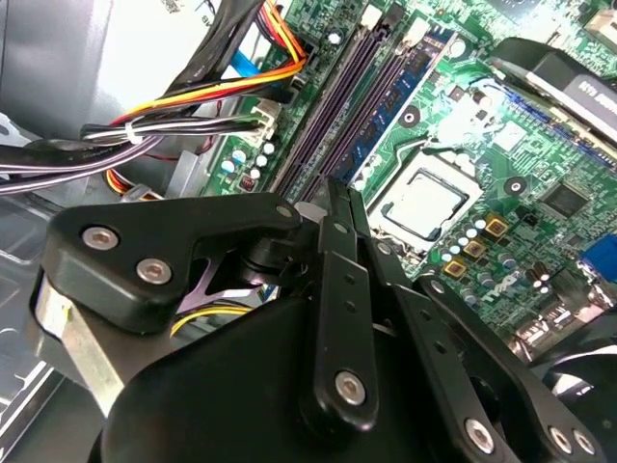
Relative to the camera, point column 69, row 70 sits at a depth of 22.7 cm.
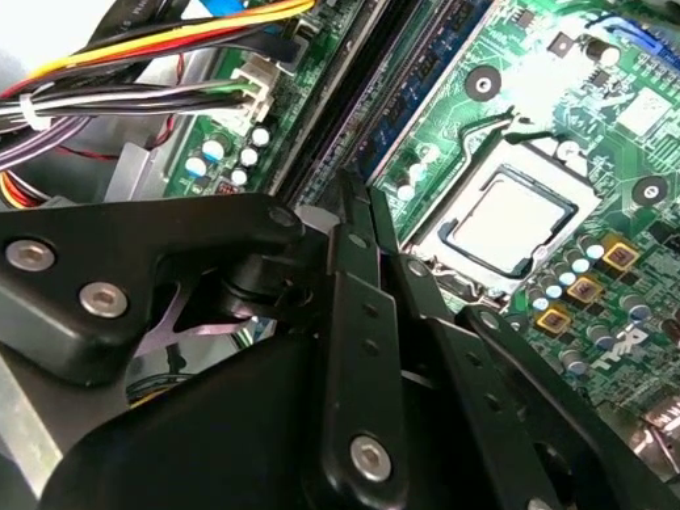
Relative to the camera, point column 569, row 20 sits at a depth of 16.3 cm.
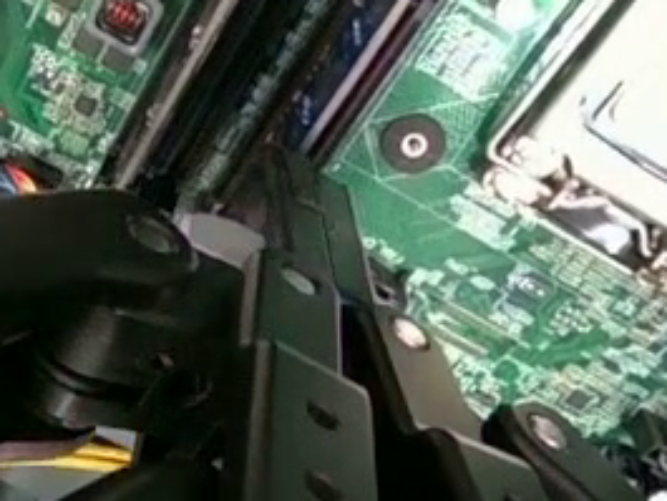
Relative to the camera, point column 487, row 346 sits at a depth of 21.4 cm.
